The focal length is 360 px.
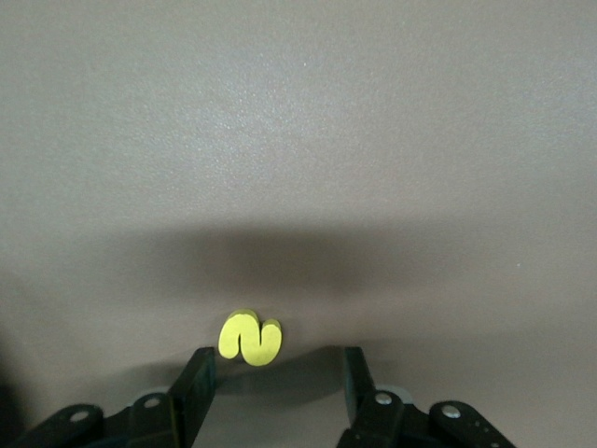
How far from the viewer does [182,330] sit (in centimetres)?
15.1

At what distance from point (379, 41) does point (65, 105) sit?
12.7 cm

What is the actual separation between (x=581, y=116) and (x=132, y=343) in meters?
0.218

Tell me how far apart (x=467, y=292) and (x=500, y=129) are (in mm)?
73

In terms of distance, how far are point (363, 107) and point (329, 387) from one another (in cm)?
12.2

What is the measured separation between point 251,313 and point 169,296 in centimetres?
3.5

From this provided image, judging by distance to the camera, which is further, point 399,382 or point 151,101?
point 399,382

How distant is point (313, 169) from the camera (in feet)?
0.492

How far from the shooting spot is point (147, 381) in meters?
0.152

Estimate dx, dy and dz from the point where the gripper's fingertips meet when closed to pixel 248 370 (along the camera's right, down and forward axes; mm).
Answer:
(-12, -1, -9)

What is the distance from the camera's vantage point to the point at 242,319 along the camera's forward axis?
14.8 centimetres

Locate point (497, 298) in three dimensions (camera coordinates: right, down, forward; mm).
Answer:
(89, 32, 163)

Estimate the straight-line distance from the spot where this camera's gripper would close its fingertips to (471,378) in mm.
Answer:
89

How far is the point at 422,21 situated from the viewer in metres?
0.149

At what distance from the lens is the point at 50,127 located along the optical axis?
0.139 meters

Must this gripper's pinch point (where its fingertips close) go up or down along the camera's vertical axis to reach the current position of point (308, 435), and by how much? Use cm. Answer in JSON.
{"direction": "down", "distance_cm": 3.1}

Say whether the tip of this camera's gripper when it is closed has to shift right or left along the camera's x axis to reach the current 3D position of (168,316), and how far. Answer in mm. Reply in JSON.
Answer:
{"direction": "left", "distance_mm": 45}

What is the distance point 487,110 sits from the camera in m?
0.154

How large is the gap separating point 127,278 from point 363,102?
12.1cm

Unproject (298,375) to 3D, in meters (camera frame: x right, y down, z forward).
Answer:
(-0.001, 0.065, 0.158)

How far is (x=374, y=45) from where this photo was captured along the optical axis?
5.81 inches

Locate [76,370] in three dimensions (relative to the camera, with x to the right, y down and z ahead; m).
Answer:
(-0.093, 0.059, 0.148)

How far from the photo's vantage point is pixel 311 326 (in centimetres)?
15.6
